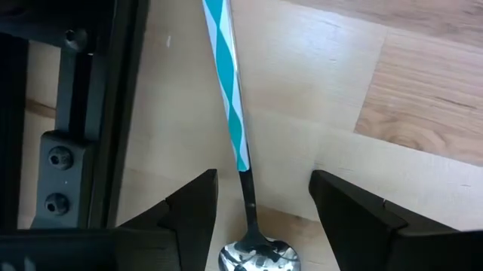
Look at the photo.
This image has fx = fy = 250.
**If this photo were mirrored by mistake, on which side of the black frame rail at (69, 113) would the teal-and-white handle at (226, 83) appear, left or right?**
Left.

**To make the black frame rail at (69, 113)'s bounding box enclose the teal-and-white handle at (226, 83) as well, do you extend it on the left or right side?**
Right.

